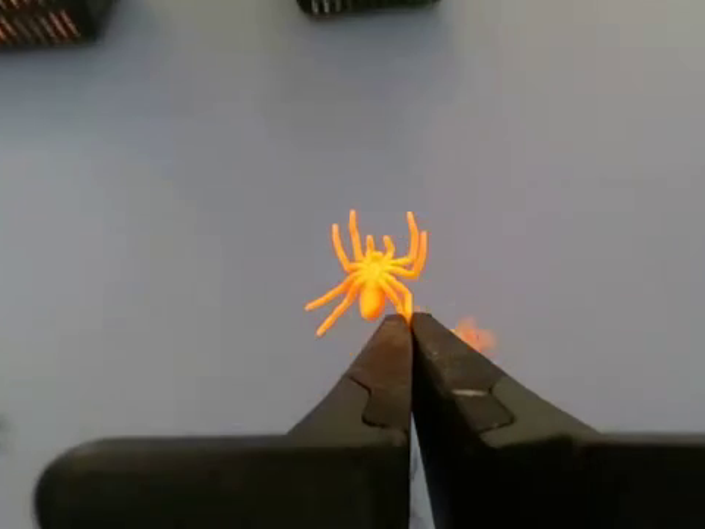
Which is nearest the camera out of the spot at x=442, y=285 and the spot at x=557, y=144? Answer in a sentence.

That's the spot at x=442, y=285.

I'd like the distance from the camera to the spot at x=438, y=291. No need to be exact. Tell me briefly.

19 cm.

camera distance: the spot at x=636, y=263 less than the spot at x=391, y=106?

yes

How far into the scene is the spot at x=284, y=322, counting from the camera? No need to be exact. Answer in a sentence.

It's roughly 18 cm from the lens.

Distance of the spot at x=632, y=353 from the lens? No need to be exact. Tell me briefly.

17 cm.

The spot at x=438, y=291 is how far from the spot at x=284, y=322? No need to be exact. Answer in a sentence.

The distance is about 6 cm.

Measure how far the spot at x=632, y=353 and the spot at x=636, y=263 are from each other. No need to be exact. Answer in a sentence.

I get 4 cm.

